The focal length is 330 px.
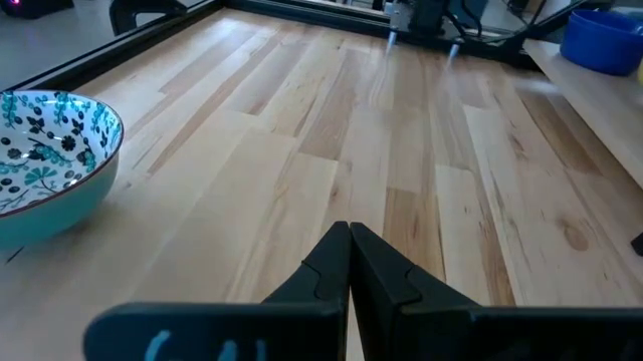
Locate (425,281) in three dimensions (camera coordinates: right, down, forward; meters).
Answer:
(0.021, 0.020, 0.067)

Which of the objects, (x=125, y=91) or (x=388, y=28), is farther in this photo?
(x=388, y=28)

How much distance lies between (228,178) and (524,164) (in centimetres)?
28.5

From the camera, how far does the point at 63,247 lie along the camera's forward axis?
0.188 metres

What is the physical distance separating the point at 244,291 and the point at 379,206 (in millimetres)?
120

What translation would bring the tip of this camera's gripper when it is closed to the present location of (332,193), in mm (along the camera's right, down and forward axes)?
(-3, -12, 148)

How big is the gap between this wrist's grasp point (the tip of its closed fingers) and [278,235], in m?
0.117

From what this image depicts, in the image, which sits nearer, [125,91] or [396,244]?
[396,244]

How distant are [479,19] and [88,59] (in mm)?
603

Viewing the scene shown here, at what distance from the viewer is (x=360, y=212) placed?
246mm

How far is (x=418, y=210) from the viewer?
25.5cm

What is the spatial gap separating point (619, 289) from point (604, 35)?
35.3cm

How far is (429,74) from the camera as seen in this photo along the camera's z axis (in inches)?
18.49

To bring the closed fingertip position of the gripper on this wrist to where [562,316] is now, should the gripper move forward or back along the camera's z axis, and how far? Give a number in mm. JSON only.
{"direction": "back", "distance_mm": 74}

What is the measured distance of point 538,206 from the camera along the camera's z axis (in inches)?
10.93

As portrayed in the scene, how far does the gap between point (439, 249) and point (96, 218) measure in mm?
229

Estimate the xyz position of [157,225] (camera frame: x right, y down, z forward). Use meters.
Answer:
(-0.108, 0.027, 0.210)

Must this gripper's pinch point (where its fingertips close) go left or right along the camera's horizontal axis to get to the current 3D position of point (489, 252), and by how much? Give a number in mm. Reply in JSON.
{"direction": "right", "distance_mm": 109}

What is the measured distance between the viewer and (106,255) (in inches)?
7.39

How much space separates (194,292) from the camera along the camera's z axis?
0.179m

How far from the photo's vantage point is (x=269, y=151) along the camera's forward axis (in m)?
0.286

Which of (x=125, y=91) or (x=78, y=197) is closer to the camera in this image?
(x=78, y=197)

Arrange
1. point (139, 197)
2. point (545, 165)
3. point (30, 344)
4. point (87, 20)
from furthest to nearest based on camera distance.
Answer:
point (87, 20) > point (545, 165) > point (139, 197) > point (30, 344)

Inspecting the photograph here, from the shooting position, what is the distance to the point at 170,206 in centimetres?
22.5

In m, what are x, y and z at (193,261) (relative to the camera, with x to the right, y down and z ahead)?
(-0.078, 0.046, 0.194)

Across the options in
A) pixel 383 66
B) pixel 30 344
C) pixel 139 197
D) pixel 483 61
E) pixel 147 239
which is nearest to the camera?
pixel 30 344

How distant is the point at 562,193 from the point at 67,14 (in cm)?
370.8
